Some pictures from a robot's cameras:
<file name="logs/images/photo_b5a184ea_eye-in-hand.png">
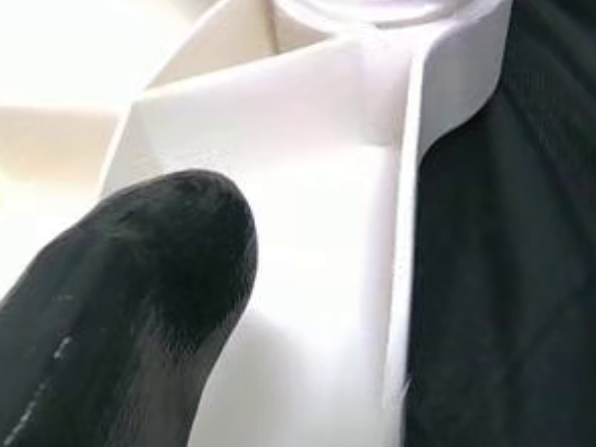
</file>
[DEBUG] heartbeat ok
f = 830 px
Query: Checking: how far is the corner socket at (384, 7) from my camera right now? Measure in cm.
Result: 19
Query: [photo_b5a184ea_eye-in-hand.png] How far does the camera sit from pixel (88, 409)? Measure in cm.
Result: 7
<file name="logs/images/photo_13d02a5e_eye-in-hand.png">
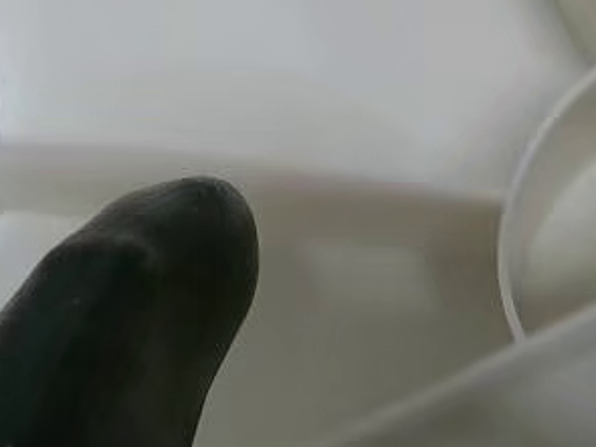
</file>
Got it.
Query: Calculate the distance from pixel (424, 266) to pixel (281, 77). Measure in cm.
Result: 5
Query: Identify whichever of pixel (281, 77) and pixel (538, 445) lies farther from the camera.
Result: pixel (281, 77)
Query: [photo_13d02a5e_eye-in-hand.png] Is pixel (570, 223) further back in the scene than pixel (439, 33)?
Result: No.
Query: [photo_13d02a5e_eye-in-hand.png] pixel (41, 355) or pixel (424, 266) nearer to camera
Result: pixel (41, 355)
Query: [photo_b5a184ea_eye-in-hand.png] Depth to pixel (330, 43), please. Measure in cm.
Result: 19
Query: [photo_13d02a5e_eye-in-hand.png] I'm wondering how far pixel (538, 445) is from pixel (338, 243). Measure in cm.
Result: 5
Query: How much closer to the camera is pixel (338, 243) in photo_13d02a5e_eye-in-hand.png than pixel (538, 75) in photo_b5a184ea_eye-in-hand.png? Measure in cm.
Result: 11
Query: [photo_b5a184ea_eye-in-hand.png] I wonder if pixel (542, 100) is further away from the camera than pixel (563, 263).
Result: Yes.
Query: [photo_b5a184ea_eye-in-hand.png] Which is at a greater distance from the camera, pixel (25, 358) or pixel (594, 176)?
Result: pixel (594, 176)
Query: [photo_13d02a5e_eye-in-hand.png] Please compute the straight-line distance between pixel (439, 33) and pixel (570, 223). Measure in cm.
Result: 5
